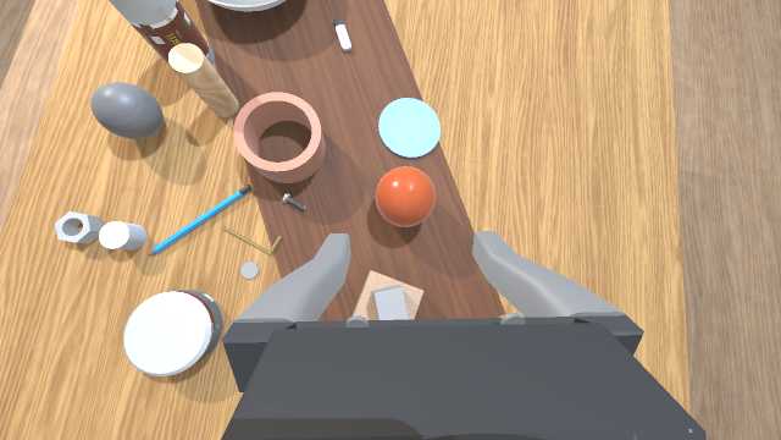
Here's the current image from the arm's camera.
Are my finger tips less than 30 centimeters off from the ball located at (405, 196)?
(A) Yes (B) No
A

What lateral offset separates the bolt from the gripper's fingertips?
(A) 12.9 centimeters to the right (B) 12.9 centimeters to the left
B

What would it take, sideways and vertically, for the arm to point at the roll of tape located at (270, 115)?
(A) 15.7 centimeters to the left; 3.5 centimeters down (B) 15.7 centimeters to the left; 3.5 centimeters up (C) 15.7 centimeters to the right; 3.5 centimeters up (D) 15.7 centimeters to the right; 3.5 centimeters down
B

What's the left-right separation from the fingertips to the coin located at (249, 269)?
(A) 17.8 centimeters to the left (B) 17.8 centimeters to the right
A

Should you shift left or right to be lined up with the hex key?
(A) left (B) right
A

